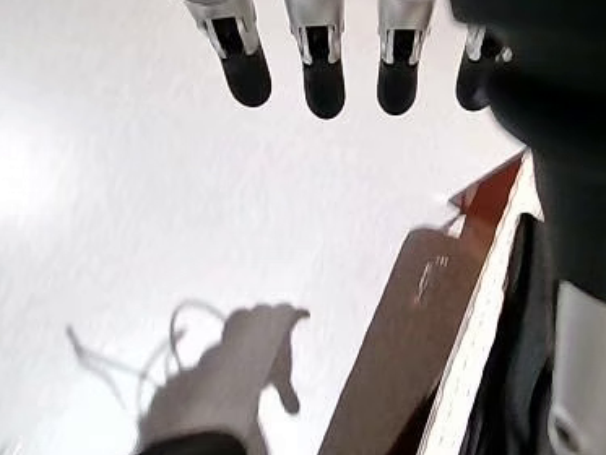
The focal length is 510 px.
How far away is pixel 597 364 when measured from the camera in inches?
2.84

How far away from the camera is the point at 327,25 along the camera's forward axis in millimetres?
159

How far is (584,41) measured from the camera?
0.05 metres

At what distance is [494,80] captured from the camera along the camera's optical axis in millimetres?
64

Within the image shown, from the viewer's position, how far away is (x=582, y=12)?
47 mm

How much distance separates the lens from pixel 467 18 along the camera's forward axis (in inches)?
2.38

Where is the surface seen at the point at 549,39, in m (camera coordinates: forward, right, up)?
(0.052, 0.025, 0.019)

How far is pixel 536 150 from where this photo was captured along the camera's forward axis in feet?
0.20

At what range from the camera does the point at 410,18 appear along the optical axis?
5.75 inches

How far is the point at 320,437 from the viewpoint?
54.1 centimetres
